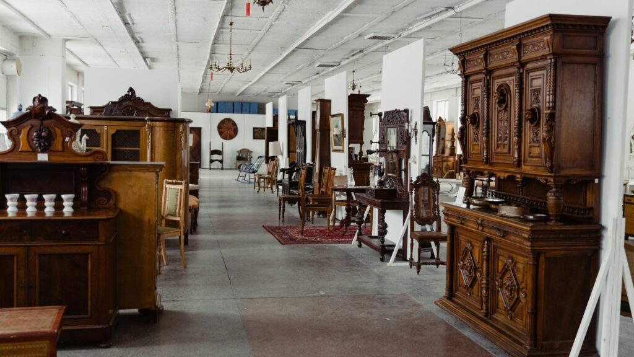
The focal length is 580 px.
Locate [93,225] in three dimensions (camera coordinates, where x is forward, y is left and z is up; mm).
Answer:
(4152, 1605, -336)

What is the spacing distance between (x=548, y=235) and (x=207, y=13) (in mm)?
8923

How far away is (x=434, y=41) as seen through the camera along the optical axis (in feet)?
43.5

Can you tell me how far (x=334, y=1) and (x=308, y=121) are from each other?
4.05 metres

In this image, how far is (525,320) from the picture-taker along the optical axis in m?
4.09

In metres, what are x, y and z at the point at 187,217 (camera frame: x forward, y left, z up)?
(8.50, 1.90, -0.58)

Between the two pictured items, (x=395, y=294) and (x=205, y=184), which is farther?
(x=205, y=184)

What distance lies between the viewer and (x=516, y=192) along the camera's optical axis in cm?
507

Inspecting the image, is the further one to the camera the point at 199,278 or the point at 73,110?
the point at 73,110

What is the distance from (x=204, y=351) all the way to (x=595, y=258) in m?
2.88

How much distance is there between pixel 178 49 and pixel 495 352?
512 inches

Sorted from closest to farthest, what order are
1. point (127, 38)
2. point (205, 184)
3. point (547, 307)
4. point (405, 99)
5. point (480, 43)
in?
point (547, 307), point (480, 43), point (405, 99), point (127, 38), point (205, 184)

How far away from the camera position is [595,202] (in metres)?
4.11

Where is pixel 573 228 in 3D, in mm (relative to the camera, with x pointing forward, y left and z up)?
(4012, -1778, -346)

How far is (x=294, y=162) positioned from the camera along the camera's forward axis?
14977 mm

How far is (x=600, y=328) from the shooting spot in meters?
4.07

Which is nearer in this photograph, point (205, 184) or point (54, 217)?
point (54, 217)

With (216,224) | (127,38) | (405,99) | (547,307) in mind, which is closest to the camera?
(547,307)

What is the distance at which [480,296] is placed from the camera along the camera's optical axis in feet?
15.7

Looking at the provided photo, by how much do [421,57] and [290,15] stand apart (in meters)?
4.66

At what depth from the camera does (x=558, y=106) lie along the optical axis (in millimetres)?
4039

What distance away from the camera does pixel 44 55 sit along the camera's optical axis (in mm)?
13836

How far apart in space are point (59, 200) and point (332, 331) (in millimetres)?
2428
